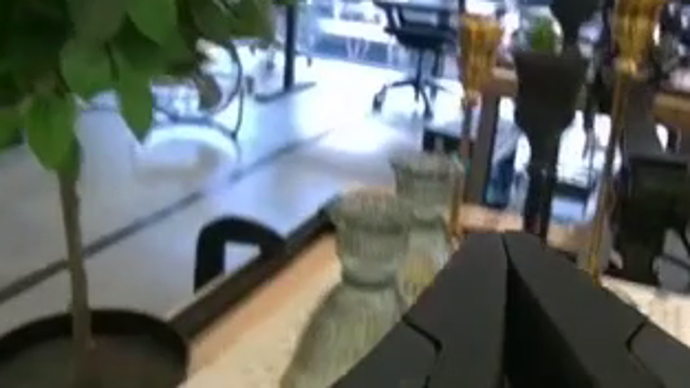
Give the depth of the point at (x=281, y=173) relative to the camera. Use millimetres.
4157 mm.
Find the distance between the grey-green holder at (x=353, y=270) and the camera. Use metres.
0.324 m.
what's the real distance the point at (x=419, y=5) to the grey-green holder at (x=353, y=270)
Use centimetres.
498.2 cm.
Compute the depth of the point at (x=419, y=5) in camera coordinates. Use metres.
5.074 m.
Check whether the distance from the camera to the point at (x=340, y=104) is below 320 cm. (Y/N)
N.
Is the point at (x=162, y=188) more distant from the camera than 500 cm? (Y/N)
N.
